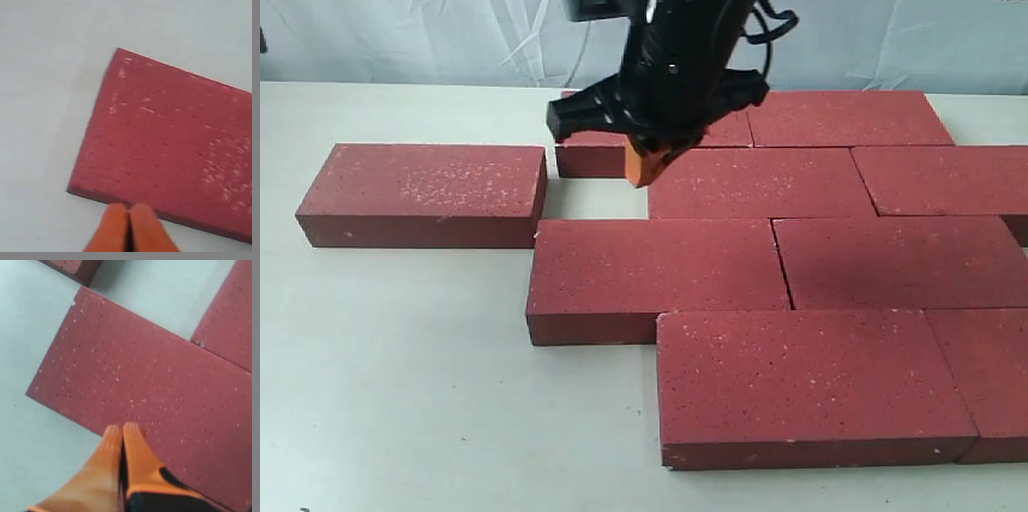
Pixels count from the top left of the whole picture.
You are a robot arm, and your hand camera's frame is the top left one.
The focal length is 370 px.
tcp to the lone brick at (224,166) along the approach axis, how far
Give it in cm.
I'd say 17.3 centimetres.
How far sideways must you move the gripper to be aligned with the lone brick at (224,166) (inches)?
For the lone brick at (224,166): 3.1 inches right.
